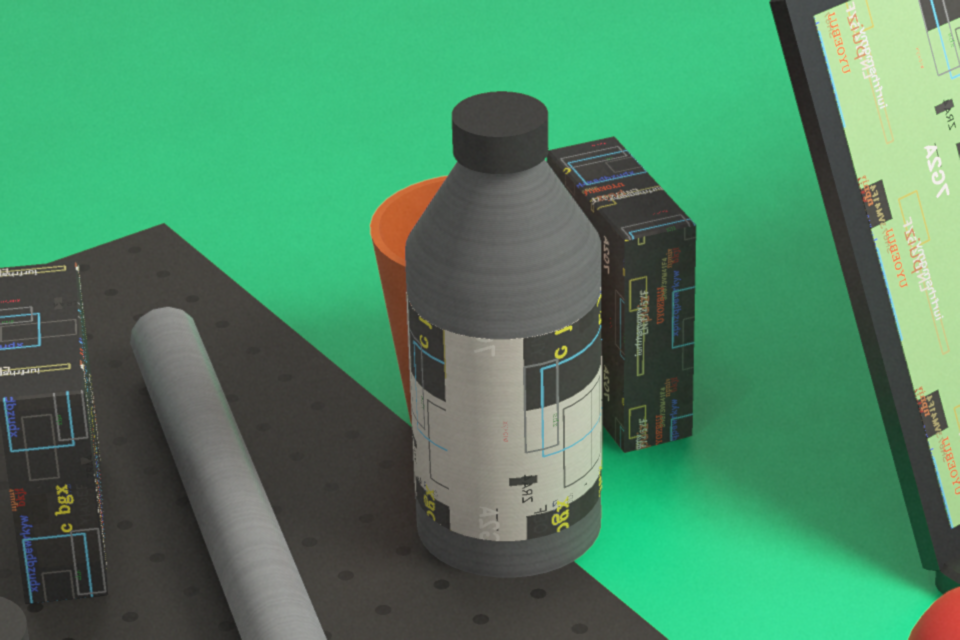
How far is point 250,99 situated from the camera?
1240mm

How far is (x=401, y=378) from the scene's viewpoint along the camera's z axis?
3.335 ft

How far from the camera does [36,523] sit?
0.92 meters

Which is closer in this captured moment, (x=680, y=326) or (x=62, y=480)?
(x=62, y=480)

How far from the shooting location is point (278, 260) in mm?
1125

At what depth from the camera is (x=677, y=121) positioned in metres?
1.21

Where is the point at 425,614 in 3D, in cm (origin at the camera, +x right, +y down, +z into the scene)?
(-1.8, 9.5, 93.0)

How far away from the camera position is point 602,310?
1.00 m

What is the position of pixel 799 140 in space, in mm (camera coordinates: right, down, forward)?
(133, -75, 1198)

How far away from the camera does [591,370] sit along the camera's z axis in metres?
0.92

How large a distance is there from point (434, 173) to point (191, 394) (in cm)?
21.9

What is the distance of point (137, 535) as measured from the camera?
97.1cm

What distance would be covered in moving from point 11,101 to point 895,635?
19.93 inches

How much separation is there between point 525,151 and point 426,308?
6.1 centimetres

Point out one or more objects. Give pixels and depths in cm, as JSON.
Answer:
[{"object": "box", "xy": [51, 433], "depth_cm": 90.6}]

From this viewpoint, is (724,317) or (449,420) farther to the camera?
(724,317)

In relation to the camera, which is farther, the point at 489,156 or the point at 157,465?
the point at 157,465

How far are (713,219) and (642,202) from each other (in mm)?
167
